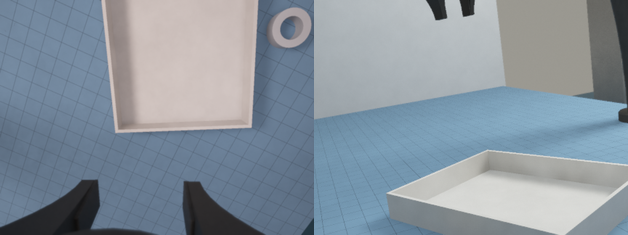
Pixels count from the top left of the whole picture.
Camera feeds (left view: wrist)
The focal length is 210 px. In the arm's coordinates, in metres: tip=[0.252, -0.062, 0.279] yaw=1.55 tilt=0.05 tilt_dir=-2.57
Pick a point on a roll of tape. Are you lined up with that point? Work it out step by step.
Roll of tape: pixel (299, 25)
Spot straight below the gripper: (158, 106)
Offset right in the image ≈ 0.204 m
Offset up in the image ≈ 0.124 m
Image right, in the arm's axes = (cos(yaw), sin(yaw)) = (cos(1.55), sin(1.55)) = (0.021, 1.000)
Image up, in the arm's axes = (-sin(yaw), cos(yaw)) = (-1.000, 0.021)
Move = offset right × image right + offset up × image up = 0.204 × (0.021, 1.000) + 0.124 × (-1.000, 0.021) = (-0.120, 0.207) m
New position = tip + move = (0.252, -0.062) + (-0.120, 0.207) = (0.132, 0.145) m
Distance to move = √((-0.120)² + 0.207²) = 0.239 m
Lined up (within 0.02 m)? 0.239 ≥ 0.02, so no
